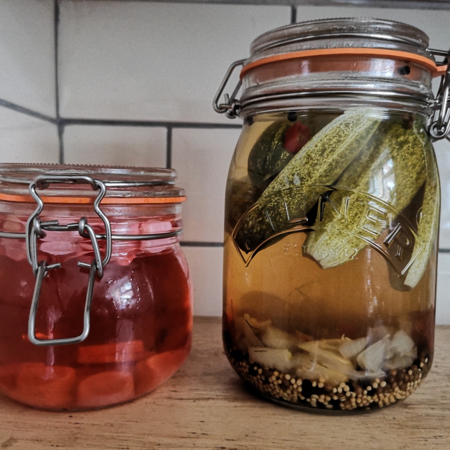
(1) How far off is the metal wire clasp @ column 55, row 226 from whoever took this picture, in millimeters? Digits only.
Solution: 281
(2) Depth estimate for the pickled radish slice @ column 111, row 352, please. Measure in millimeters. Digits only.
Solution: 291
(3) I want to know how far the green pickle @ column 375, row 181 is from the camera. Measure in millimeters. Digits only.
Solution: 288
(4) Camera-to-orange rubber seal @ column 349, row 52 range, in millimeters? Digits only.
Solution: 282
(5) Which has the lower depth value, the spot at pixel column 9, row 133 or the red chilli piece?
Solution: red chilli piece
